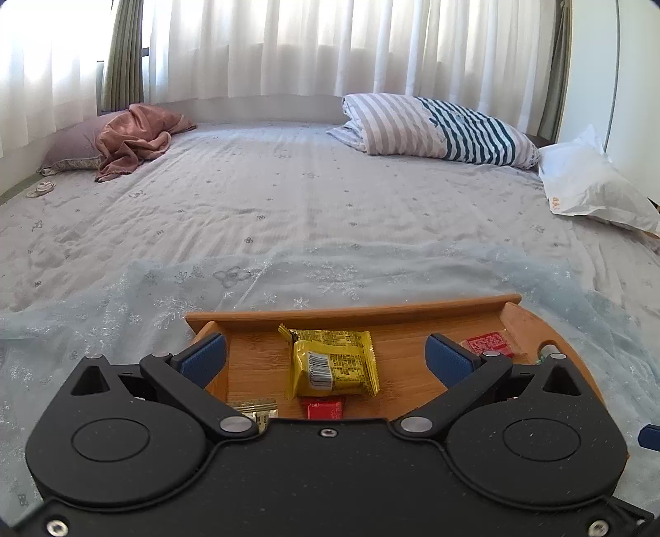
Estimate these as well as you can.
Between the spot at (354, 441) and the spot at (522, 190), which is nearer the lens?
The spot at (354, 441) is nearer the lens.
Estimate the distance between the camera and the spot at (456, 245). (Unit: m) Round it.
Estimated at 0.45 m.
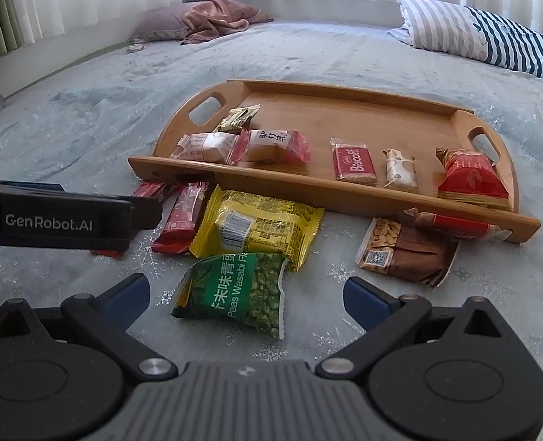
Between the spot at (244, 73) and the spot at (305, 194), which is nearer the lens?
The spot at (305, 194) is nearer the lens.
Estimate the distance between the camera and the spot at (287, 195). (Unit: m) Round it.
Estimated at 0.24 m.
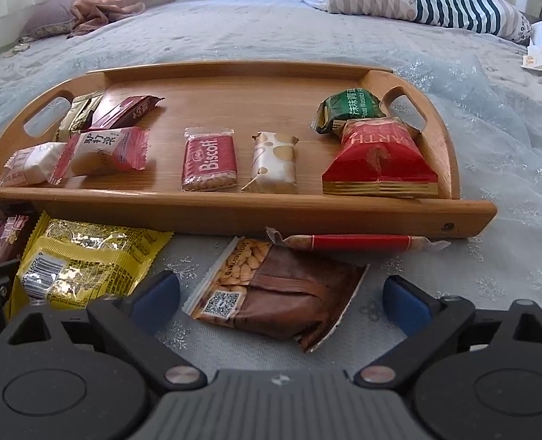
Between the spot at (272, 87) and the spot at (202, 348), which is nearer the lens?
The spot at (202, 348) is nearer the lens.
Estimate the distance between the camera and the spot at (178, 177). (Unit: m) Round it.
Estimated at 0.21 m.
